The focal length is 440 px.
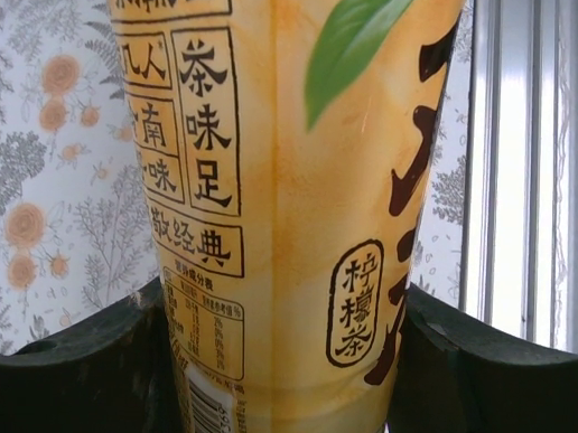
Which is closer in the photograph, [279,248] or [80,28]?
[279,248]

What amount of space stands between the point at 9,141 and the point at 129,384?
0.422 metres

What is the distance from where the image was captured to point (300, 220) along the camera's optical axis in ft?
0.202

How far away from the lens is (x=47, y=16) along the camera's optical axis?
16.73 inches

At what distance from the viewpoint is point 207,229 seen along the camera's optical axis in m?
0.066

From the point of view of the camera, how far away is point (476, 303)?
12.82 inches

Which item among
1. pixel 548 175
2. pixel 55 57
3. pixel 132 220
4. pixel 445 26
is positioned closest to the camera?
pixel 445 26

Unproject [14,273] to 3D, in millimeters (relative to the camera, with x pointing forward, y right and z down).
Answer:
(391, -249, 52)

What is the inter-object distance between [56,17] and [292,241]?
472 mm

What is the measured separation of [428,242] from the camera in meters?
0.337

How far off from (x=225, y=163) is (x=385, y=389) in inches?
2.29

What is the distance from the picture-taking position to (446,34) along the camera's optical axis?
0.061m

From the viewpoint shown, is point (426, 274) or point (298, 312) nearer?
point (298, 312)

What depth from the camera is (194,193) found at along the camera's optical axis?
0.065m

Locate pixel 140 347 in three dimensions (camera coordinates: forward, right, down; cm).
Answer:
(8.5, -2.9, 2.5)

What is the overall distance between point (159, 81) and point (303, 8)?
0.023m

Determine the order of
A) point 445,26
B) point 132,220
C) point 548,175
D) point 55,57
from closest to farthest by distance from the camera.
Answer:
point 445,26, point 548,175, point 132,220, point 55,57

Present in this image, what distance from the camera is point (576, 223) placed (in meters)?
0.322

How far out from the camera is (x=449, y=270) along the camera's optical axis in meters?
0.332

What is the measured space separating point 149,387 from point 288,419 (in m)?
0.030

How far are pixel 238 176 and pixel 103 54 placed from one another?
414 millimetres

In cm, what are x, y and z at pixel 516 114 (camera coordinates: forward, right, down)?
(34.0, 17.7, -7.9)
